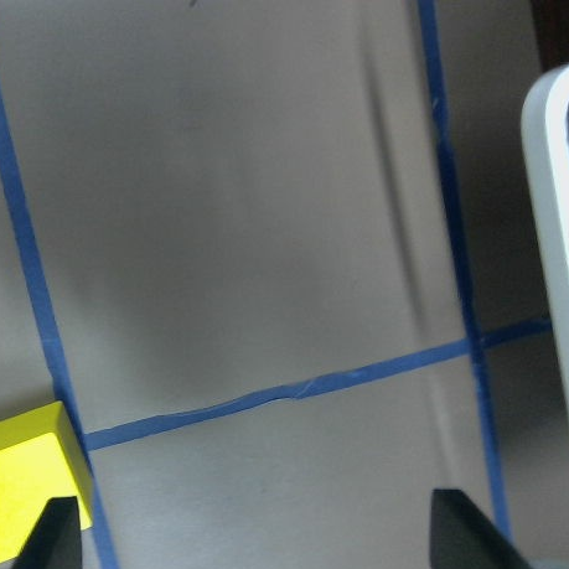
TCP approach offset of the block at (x=20, y=461) (centimetres) = 10
the block at (x=20, y=461) sideways distance from gripper (centimetres; count right as positive) = -10
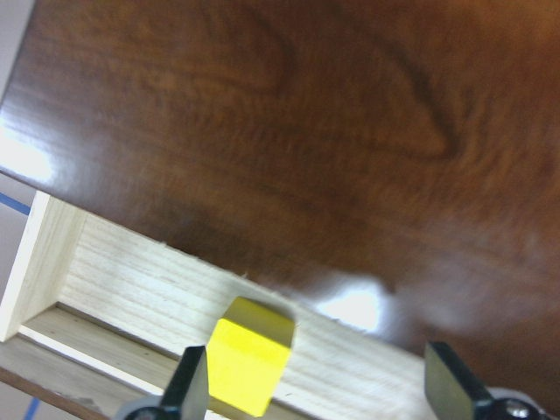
TCP approach offset of the block at (x=249, y=345) (centimetres) = 10
the block at (x=249, y=345) sideways distance from gripper (centimetres; count right as positive) = -3
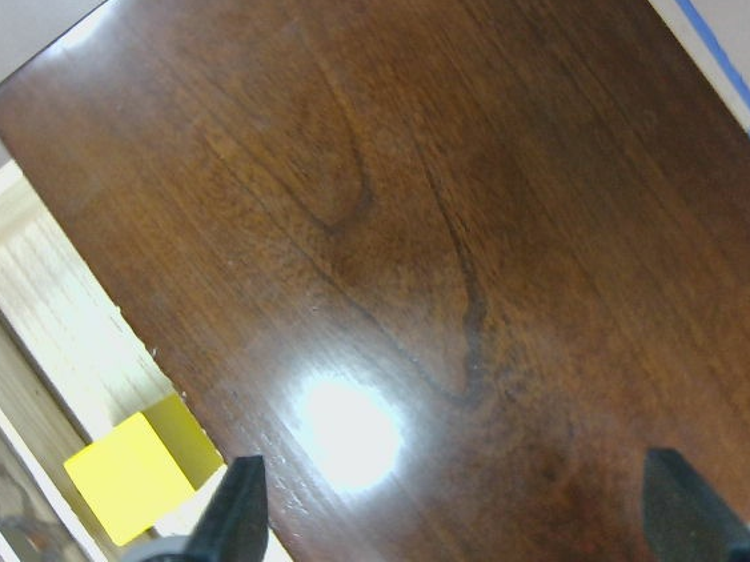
TCP approach offset of the block at (x=136, y=474) (centimetres) = 14
the block at (x=136, y=474) sideways distance from gripper (centimetres; positive means right) = -14
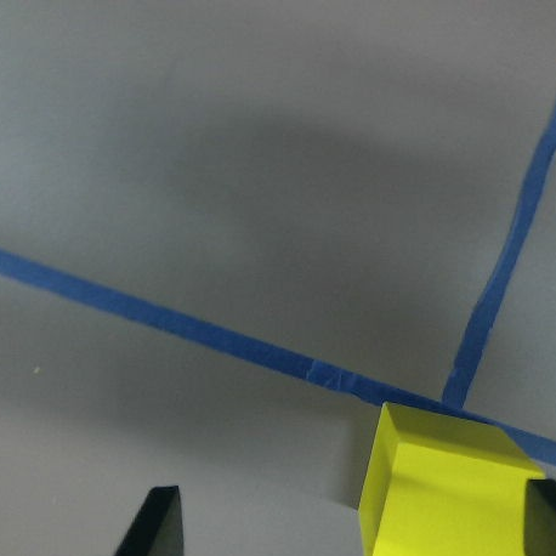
TCP approach offset of the block at (x=441, y=506) (centimetres) = 3
the block at (x=441, y=506) sideways distance from gripper (centimetres; positive means right) = 3
